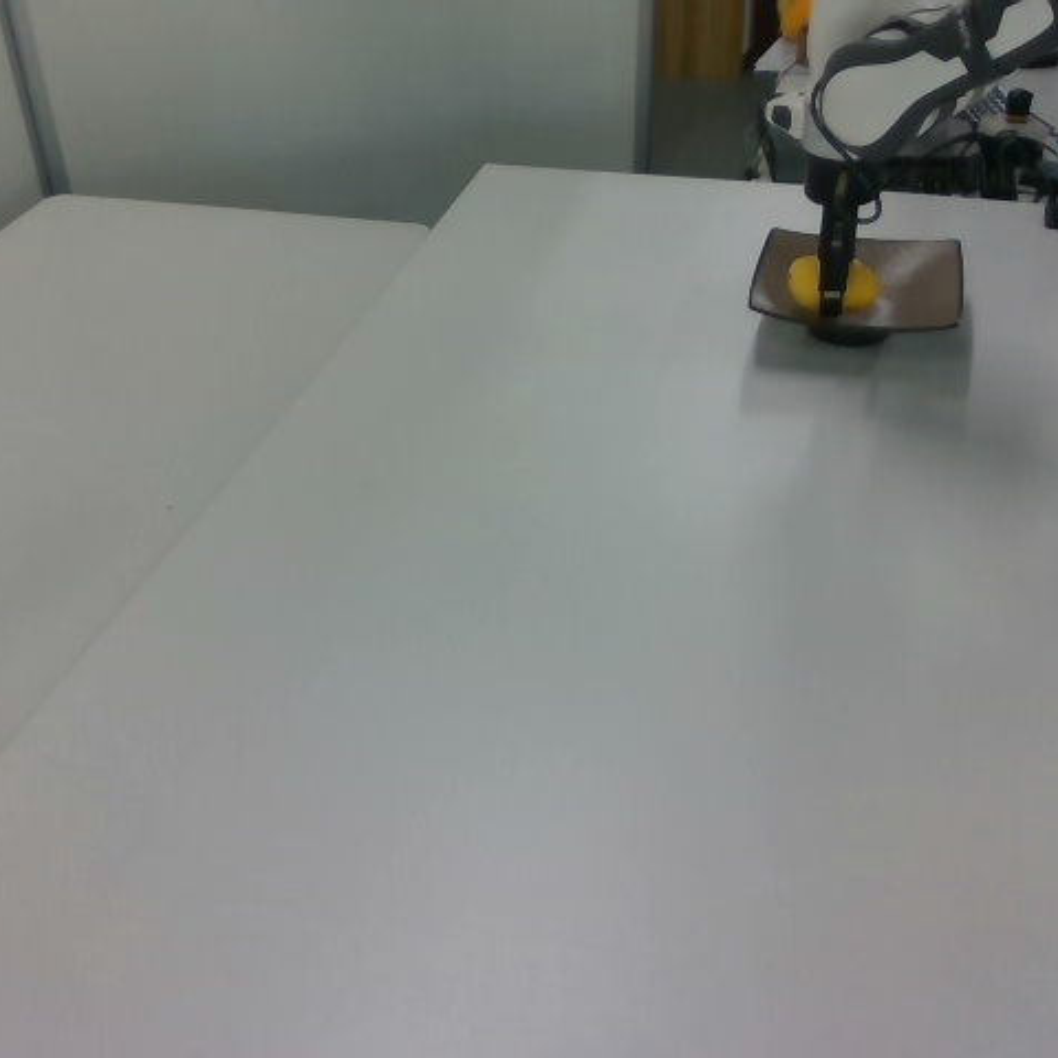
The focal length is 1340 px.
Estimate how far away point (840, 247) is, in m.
1.33
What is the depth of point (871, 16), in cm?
120.0
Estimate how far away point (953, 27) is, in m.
1.06
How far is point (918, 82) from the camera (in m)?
1.10
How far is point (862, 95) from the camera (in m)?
1.13
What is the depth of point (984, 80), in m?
1.06
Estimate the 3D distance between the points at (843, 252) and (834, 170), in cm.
7.9
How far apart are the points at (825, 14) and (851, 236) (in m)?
0.23
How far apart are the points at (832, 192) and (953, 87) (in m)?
0.24
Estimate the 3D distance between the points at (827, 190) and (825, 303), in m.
0.13
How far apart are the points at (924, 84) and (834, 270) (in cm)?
27.1
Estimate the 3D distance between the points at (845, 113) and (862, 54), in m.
0.05
